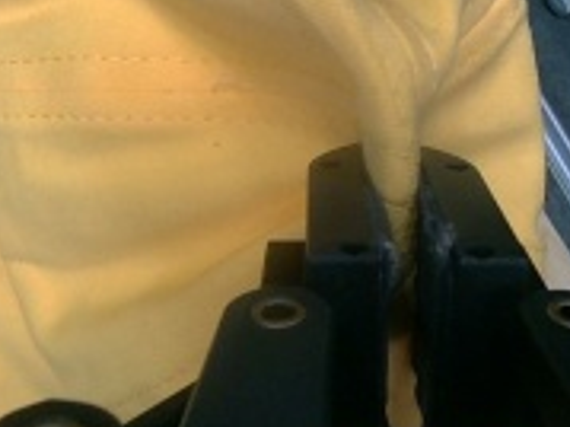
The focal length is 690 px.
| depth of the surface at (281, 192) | 134 millimetres |
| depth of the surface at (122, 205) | 145 millimetres |
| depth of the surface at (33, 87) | 145 millimetres |
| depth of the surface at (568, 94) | 1383 millimetres |
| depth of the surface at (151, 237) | 147 millimetres |
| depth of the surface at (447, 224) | 85 millimetres |
